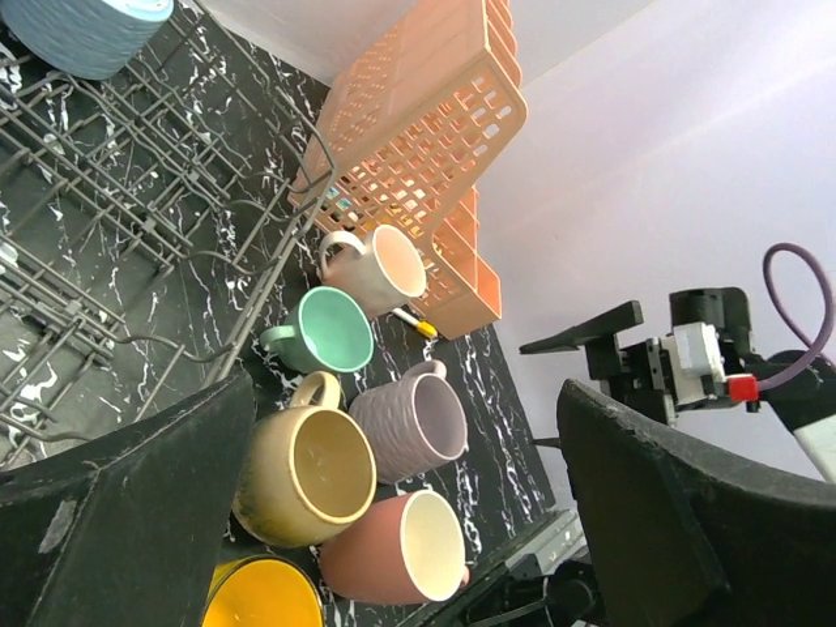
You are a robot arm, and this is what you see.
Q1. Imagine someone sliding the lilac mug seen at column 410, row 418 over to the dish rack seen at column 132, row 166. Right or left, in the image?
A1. Left

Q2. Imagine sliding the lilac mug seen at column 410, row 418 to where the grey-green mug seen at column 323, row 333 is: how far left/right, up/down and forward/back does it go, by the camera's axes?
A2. Left 89 mm, then up 77 mm, then forward 45 mm

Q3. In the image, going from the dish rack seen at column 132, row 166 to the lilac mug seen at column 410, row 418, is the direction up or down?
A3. Down

